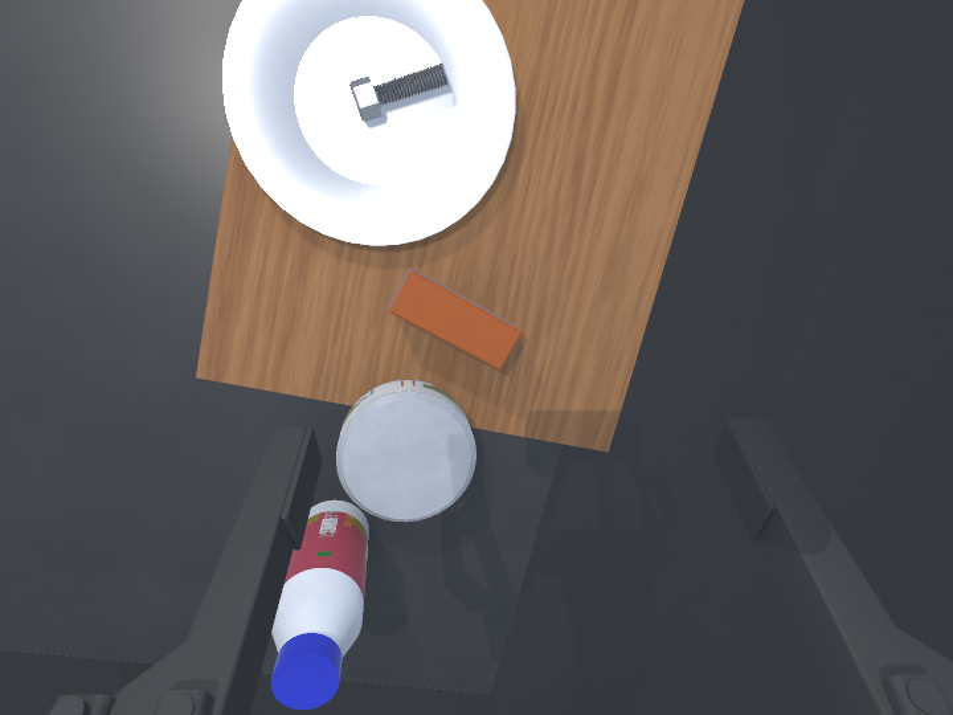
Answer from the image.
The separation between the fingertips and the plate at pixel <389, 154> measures 247 mm.
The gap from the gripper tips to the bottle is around 199 mm.
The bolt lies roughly 247 mm from the fingertips.
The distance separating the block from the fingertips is 194 mm.
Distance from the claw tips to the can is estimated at 215 mm.
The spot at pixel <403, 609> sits 393 mm from the camera.
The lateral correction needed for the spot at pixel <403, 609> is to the left.
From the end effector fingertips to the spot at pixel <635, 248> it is 269 mm.
